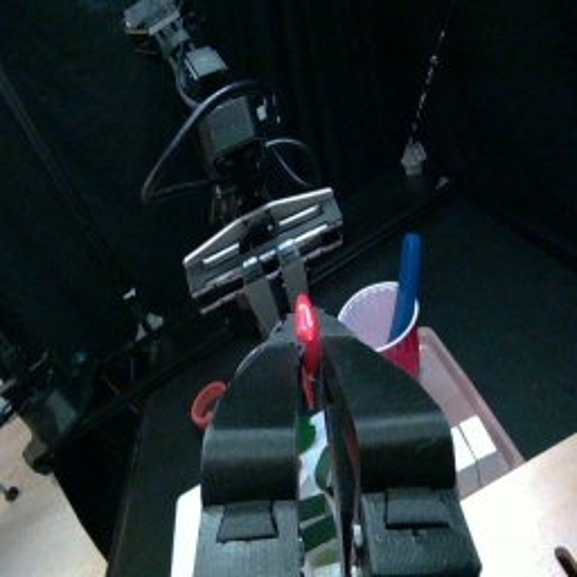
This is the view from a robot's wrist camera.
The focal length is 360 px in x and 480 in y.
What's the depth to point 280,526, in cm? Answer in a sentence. Point 280,526 appears at a camera distance of 6.8 centimetres.
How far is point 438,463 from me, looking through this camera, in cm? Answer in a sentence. The camera sees point 438,463 at a depth of 7.1 centimetres.
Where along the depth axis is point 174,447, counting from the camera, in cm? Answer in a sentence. From the lens, point 174,447 is about 58.5 centimetres away.
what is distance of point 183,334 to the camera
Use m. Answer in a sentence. The camera sees point 183,334 at a depth of 0.821 metres.
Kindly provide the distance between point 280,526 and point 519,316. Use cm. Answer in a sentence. Between point 280,526 and point 519,316, the distance is 50.0 centimetres.
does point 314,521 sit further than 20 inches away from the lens nope
